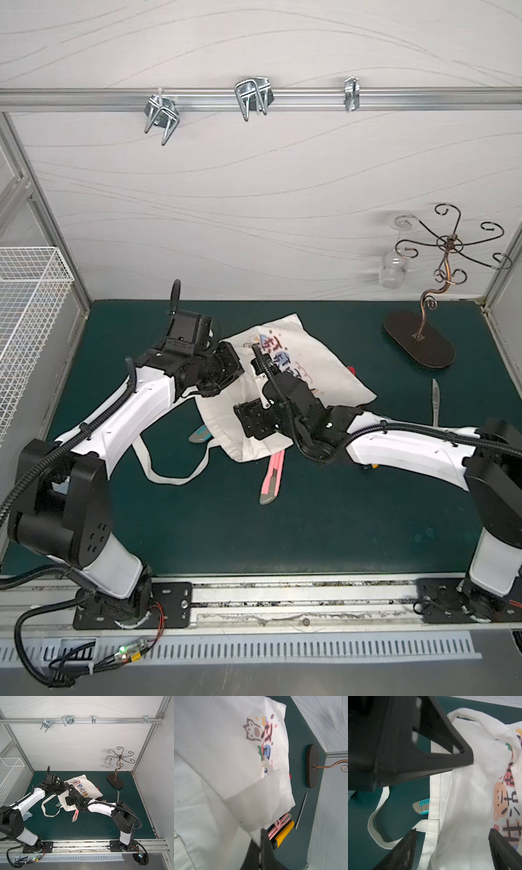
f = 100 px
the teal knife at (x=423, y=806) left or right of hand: left
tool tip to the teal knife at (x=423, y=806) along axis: 14.0 cm
